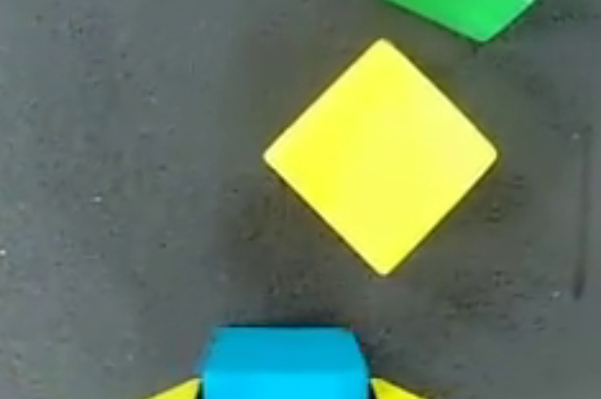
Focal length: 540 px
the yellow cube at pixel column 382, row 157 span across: 2.9 cm
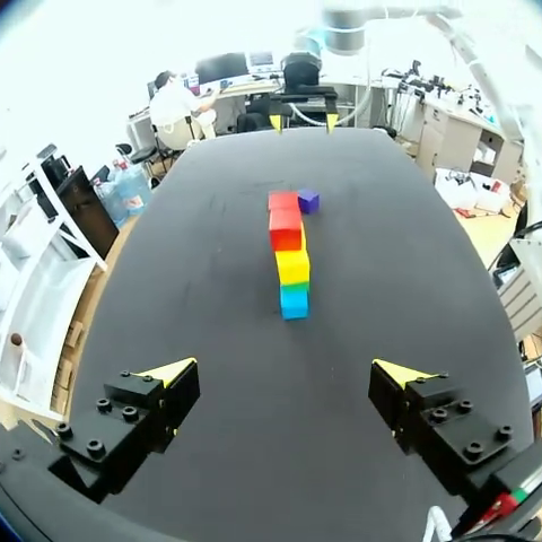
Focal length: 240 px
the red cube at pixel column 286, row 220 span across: 2.9 cm
